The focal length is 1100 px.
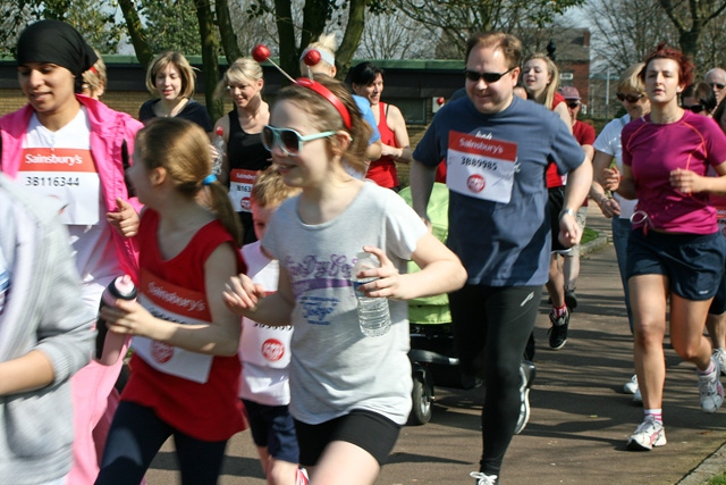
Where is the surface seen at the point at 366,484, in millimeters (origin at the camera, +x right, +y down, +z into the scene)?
(12, 717, 3271)

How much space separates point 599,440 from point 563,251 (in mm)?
3264

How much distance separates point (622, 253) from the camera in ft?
25.8

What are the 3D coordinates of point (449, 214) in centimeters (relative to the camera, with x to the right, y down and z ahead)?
(42, -14, 534)

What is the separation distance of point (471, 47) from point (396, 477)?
7.09ft

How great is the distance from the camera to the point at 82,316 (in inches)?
105

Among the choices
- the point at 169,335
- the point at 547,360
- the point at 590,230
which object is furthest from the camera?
the point at 590,230

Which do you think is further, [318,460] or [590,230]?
[590,230]

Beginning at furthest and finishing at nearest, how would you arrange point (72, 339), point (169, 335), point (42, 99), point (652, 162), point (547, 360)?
point (547, 360) → point (652, 162) → point (42, 99) → point (169, 335) → point (72, 339)

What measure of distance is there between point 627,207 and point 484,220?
118 inches

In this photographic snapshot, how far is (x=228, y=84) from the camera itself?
705 cm

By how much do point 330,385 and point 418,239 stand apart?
1.75ft

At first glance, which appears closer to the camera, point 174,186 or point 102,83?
point 174,186

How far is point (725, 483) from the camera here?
5184mm

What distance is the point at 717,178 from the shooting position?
5.85m

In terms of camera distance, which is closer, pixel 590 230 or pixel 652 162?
pixel 652 162

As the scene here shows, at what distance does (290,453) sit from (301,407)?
0.84 m

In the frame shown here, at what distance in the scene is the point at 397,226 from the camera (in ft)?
11.4

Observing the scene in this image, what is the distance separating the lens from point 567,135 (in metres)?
5.08

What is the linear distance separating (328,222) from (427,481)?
239 centimetres

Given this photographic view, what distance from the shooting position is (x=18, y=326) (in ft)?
8.13

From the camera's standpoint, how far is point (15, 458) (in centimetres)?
254

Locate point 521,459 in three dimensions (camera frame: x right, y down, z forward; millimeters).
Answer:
(847, 1160, 5902)
